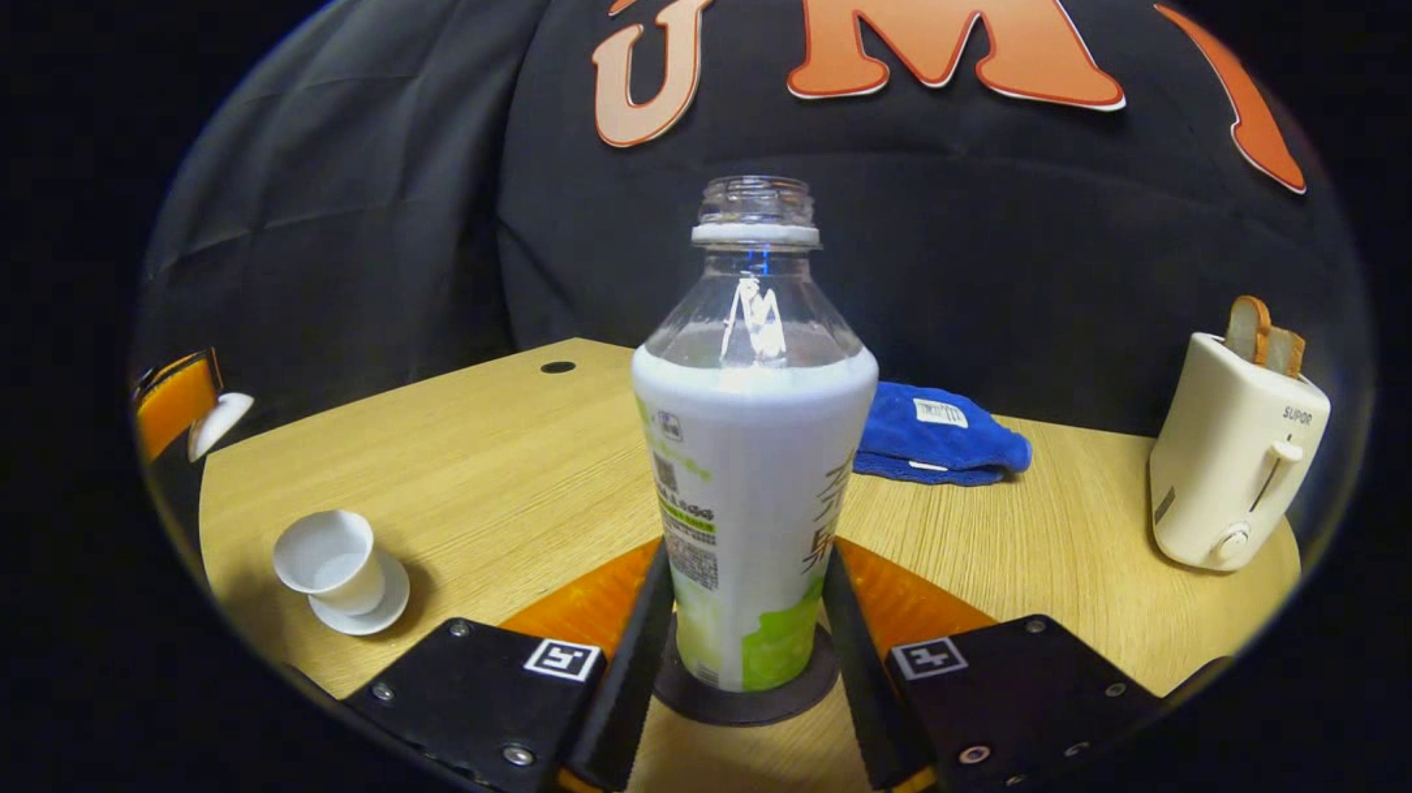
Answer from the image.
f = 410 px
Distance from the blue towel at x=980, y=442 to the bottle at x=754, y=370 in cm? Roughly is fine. ~28 cm
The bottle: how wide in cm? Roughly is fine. ~5 cm
